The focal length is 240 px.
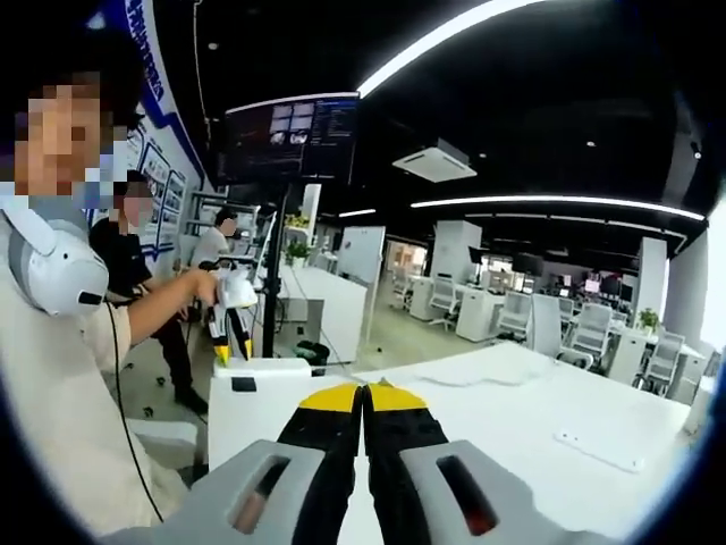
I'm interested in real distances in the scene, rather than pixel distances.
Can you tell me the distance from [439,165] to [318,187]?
1794 millimetres

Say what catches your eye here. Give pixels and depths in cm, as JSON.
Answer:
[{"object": "stand", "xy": [272, 273], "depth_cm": 90.3}]

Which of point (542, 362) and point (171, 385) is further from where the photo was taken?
point (171, 385)

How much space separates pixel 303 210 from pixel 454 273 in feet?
10.488

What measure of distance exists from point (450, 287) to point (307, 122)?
3526 millimetres

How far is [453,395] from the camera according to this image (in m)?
0.493

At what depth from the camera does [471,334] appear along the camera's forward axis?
10.986 ft

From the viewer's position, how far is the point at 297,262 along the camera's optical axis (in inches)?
121.16

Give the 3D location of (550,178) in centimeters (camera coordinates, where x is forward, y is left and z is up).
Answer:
(254.5, -283.6, 146.2)

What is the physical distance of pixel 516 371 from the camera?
2.068ft

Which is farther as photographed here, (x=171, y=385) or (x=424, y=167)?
(x=424, y=167)

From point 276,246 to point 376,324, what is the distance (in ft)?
9.628

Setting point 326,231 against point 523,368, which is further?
point 326,231

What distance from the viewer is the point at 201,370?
1.447 meters

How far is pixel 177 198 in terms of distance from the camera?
2.838 meters

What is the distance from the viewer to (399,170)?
3.887m

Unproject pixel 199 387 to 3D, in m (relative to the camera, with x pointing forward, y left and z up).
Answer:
(1.234, 1.127, -0.773)

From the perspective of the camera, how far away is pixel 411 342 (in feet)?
10.055
